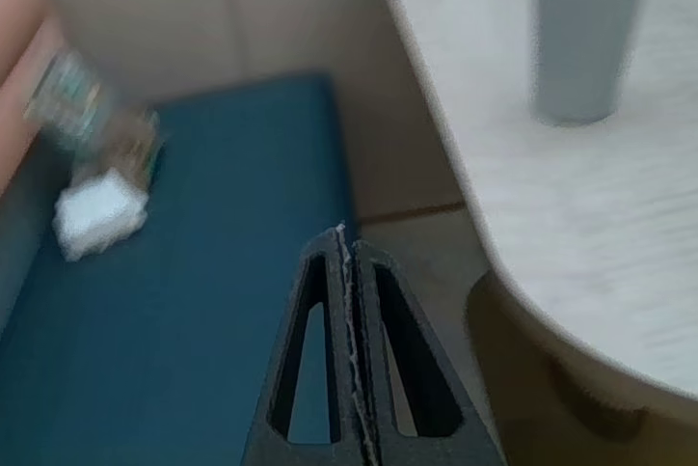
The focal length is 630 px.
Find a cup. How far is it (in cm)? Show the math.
Location: (582, 31)
Opposite edges: (534, 30), (632, 31)
Apparent size = √((632 − 534)² + (31 − 30)²) = 98 px
Actual size ≈ 6.4 cm
Distance from the camera = focal length × actual size / apparent size = 630 × 6.4 / 98 = 41.1 cm
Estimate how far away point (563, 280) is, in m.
0.354
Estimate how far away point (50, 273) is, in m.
0.974
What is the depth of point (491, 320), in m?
1.343
